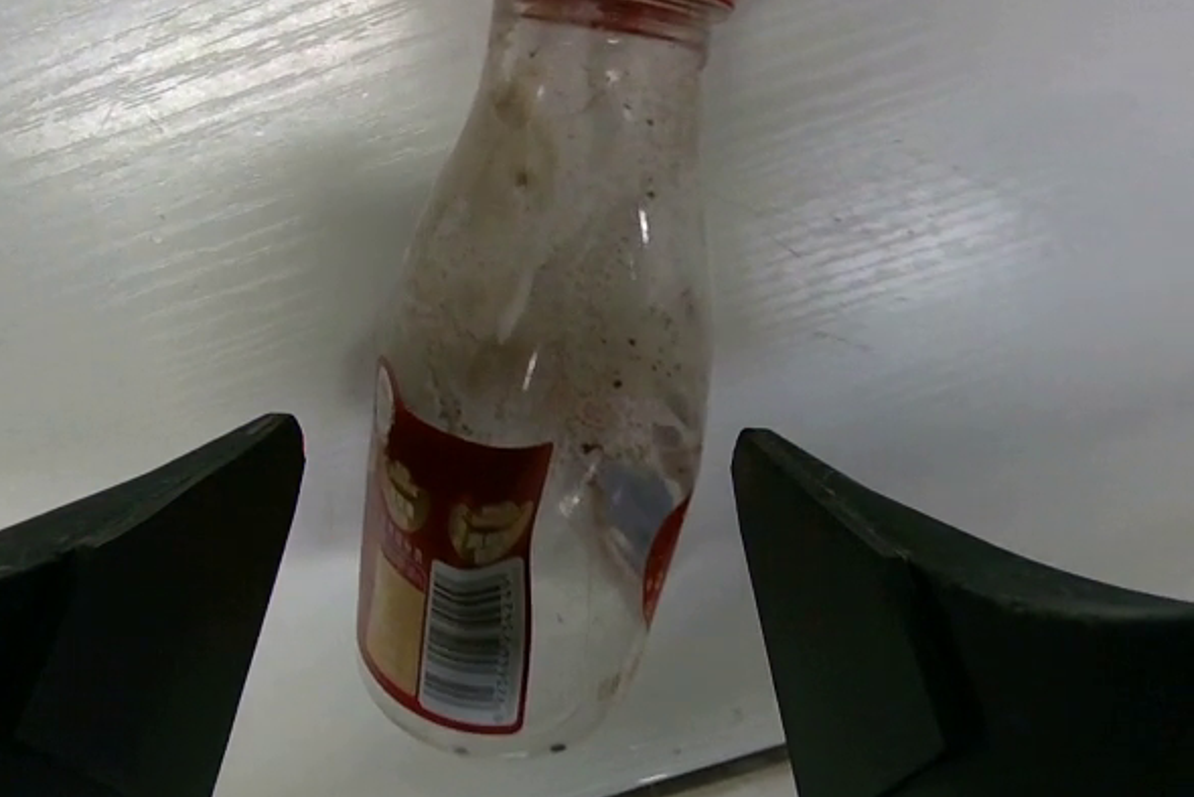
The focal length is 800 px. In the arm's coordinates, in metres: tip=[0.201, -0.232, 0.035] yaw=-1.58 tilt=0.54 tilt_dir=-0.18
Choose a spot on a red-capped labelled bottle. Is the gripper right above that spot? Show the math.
Red-capped labelled bottle: pixel (548, 345)
Spot straight below the gripper: (512, 441)
Offset right in the image ≈ 0.005 m
Offset up in the image ≈ 0.026 m
Image right, in the arm's axes = (cos(yaw), sin(yaw)) = (cos(-1.58), sin(-1.58)) = (-0.009, -1.000)
Image up, in the arm's axes = (-sin(yaw), cos(yaw)) = (1.000, -0.009)
Move = offset right × image right + offset up × image up = 0.005 × (-0.009, -1.000) + 0.026 × (1.000, -0.009) = (0.026, -0.005) m
Target = tip + move = (0.201, -0.232) + (0.026, -0.005) = (0.227, -0.237) m
Distance to move = √(0.026² + (-0.005)²) = 0.026 m
Lined up (within 0.02 m)? 0.026 ≥ 0.02, so no
